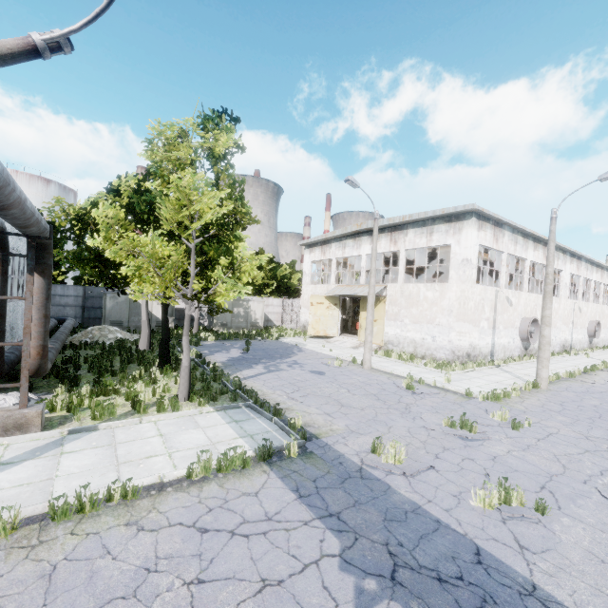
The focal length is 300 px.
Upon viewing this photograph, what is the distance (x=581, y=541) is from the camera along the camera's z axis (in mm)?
4969

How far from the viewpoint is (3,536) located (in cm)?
434

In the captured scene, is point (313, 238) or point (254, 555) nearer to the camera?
point (254, 555)

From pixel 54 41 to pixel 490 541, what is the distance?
32.0 ft

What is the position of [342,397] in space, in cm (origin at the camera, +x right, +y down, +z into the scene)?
(149, 362, 1177)

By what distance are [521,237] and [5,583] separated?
96.0 ft

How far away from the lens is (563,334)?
97.0 ft

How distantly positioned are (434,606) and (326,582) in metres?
1.34

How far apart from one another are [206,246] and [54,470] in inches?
307

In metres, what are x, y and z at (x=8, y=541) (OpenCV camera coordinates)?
(-4.17, 3.34, 4.28)

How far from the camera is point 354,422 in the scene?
30.8ft

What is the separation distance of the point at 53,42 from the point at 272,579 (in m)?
7.76

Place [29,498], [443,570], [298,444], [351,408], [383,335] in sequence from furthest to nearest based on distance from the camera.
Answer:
[383,335] > [351,408] > [298,444] > [29,498] > [443,570]

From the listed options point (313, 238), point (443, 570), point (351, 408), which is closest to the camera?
point (443, 570)

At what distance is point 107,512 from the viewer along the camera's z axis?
4969 mm

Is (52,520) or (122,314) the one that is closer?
(52,520)

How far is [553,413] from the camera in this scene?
37.4ft

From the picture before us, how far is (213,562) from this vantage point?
13.6 ft

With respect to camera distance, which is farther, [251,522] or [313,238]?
[313,238]

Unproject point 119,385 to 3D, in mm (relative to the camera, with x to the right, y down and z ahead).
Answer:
(-6933, 3048, 11406)

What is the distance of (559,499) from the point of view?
609 cm

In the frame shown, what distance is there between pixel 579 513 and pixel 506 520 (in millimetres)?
1586

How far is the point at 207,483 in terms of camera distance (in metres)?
5.91
